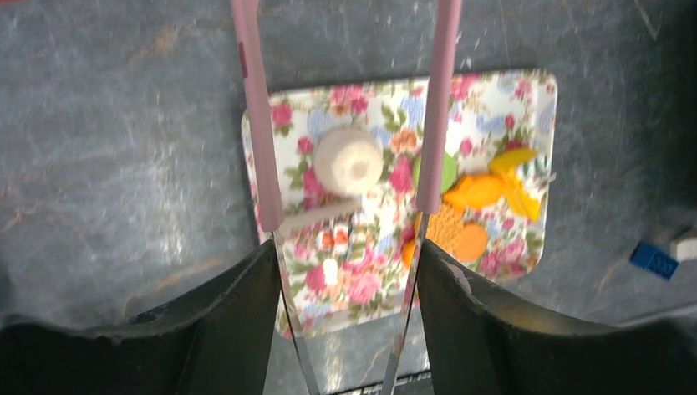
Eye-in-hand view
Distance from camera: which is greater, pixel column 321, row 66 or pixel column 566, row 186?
Pixel column 566, row 186

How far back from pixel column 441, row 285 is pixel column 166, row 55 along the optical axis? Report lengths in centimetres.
Approximately 14.4 cm

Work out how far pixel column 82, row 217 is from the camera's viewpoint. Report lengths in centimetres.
Approximately 25.9 cm

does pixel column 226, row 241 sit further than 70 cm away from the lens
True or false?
False

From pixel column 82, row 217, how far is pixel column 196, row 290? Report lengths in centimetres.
Approximately 22.7 cm

